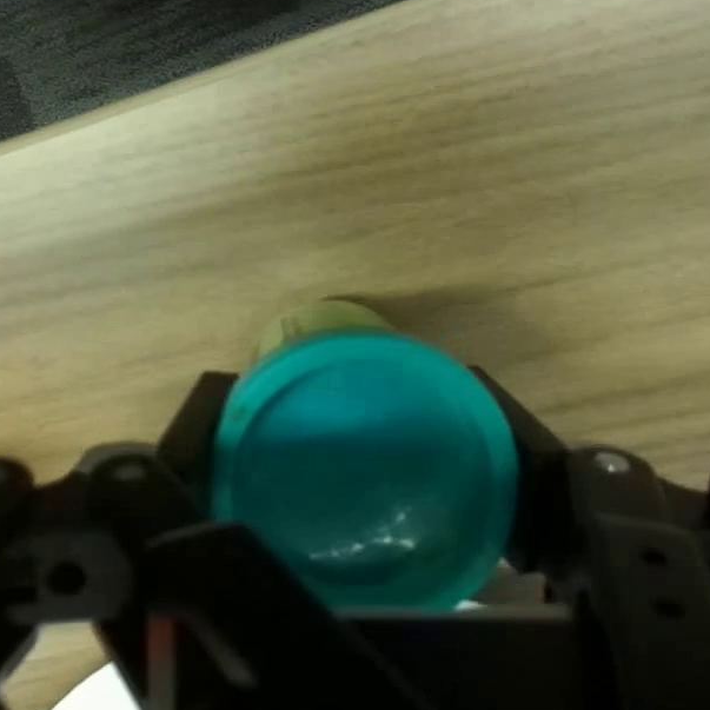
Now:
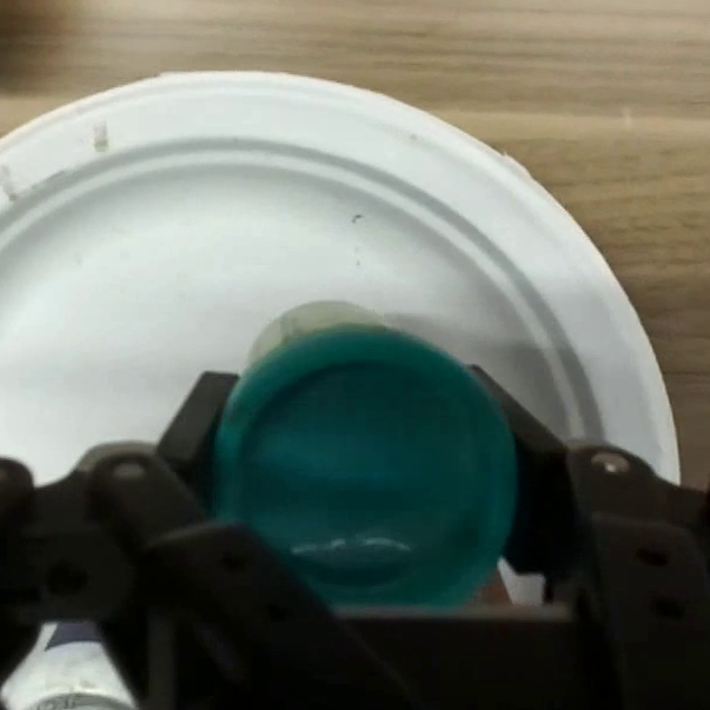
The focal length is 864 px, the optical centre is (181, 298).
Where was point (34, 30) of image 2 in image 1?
hidden
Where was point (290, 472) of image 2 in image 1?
moved
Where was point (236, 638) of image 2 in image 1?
on the gripper
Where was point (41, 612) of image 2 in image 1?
on the gripper
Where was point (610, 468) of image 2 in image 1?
on the gripper
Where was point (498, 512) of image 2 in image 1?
on the gripper
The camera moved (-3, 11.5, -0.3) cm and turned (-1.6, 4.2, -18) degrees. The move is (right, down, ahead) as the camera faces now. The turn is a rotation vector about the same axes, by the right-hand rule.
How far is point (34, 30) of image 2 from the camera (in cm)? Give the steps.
Match in image 1: hidden, so can't triangulate
Depth ≈ 22.4 cm
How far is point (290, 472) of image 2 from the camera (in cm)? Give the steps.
Match in image 1: it moved, so can't triangulate
Depth ≈ 14.3 cm
